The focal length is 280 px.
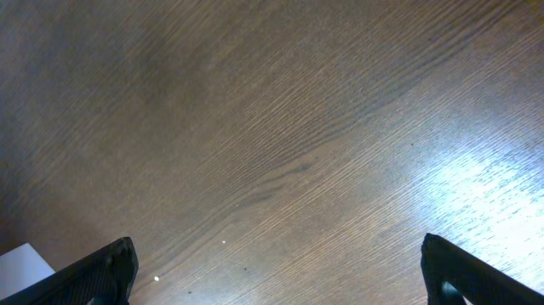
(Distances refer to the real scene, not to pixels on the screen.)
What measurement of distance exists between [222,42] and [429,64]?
187 mm

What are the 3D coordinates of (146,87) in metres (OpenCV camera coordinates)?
(-0.128, -0.066, 0.278)

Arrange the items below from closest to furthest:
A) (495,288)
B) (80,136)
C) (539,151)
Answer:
(495,288), (539,151), (80,136)

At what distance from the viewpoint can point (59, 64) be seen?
0.934ft

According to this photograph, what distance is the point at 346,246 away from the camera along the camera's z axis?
0.284 meters

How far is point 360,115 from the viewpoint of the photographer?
257 mm

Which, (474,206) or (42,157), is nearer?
(474,206)

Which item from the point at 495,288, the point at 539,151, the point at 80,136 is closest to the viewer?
the point at 495,288

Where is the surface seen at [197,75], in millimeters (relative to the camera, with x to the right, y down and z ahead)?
(-72, -76, 269)

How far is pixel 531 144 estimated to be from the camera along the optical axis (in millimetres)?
244

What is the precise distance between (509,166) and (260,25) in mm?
261

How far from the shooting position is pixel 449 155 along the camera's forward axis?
25.4 centimetres

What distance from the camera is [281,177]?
0.278 metres

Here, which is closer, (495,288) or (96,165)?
(495,288)

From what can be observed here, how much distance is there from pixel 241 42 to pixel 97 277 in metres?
0.232

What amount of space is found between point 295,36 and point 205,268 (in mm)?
263

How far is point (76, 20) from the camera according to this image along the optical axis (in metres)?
0.273

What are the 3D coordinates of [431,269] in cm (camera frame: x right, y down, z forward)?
(4.8, 3.5, 8.2)

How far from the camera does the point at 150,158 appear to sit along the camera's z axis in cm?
29.2

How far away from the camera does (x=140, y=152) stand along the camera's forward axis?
0.960 ft

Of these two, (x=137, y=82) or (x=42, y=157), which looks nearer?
(x=137, y=82)

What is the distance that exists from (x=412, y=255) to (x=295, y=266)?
11.9 centimetres

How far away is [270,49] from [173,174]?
6.38 inches
